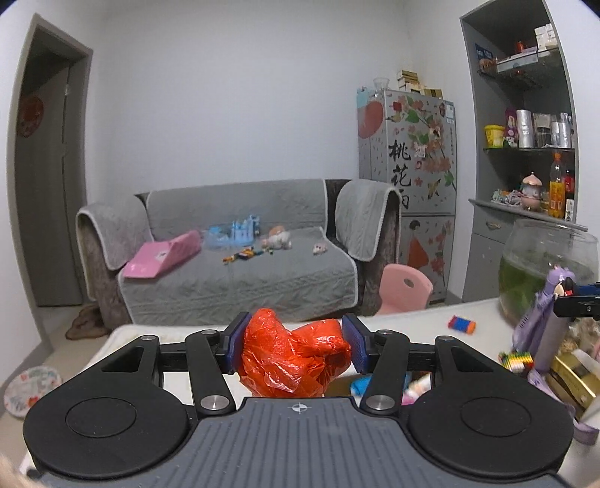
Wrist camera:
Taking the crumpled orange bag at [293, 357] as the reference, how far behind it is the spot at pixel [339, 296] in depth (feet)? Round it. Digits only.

4

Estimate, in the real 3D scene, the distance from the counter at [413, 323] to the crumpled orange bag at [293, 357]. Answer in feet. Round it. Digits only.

2

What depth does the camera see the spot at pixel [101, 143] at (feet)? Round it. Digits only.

5

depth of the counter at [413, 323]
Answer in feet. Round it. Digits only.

2

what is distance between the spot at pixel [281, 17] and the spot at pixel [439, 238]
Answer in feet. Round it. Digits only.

6

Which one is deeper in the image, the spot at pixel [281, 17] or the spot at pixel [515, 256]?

spot at pixel [281, 17]

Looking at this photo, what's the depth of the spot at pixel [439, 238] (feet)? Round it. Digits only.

5

